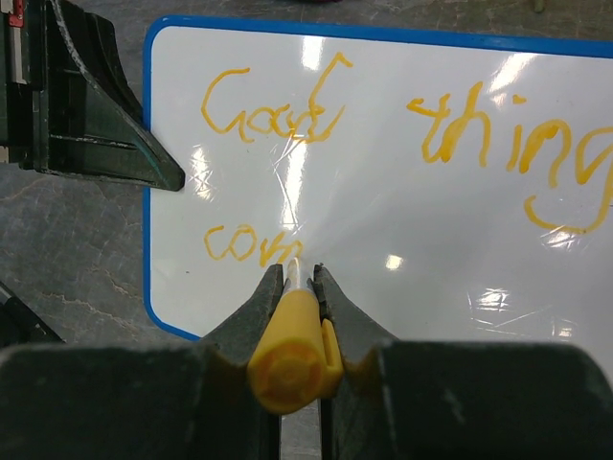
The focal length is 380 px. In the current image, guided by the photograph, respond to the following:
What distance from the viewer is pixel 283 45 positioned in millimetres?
196

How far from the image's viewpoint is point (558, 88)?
163mm

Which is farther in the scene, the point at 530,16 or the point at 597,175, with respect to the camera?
the point at 530,16

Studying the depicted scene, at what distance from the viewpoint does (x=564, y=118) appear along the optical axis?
165 mm

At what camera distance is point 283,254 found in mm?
225

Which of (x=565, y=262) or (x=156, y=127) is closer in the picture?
(x=565, y=262)

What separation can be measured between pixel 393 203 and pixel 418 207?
0.01 m

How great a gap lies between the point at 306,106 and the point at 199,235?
10.7cm

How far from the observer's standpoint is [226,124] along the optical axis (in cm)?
21.8

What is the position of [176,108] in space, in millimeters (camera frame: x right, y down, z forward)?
(-78, -74, 227)

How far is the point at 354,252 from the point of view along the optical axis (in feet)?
0.72

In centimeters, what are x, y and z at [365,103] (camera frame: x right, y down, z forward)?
(3.1, -6.4, 19.0)

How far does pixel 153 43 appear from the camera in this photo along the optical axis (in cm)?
22.1

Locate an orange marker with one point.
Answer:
(292, 356)

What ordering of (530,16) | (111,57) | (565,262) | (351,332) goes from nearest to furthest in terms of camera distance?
(351,332)
(565,262)
(111,57)
(530,16)

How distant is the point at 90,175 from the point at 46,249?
184 millimetres

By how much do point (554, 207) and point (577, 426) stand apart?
0.18 meters

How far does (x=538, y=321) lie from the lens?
20.0cm
